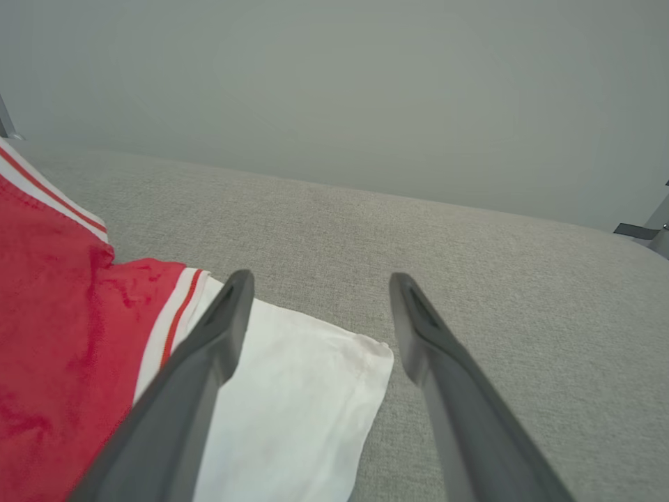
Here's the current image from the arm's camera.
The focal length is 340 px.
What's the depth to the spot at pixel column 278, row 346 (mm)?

~182 millimetres

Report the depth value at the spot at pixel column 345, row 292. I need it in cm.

~22.5 centimetres

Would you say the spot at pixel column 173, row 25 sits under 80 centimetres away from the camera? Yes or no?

yes

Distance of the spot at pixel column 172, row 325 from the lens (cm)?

~17.7 centimetres

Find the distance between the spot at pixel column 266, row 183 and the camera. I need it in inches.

~13.3 inches

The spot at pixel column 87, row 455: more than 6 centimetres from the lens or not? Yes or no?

yes

